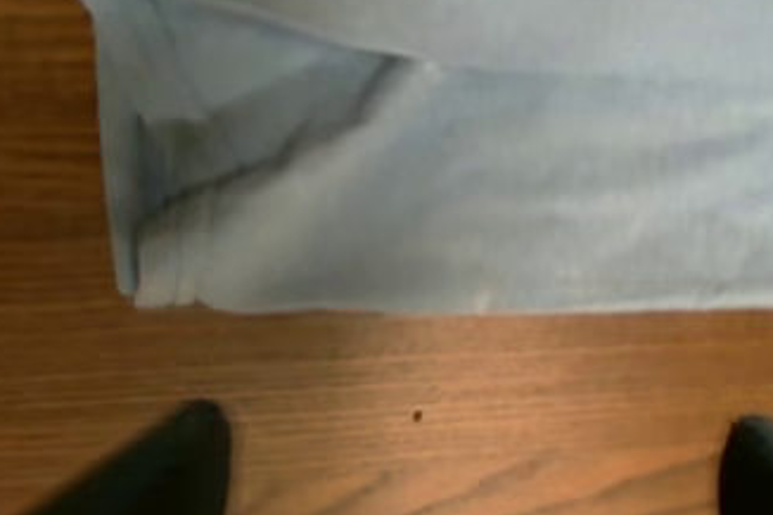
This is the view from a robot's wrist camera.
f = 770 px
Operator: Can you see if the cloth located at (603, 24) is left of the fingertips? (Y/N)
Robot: N
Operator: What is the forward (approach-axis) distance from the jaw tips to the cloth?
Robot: 12 centimeters
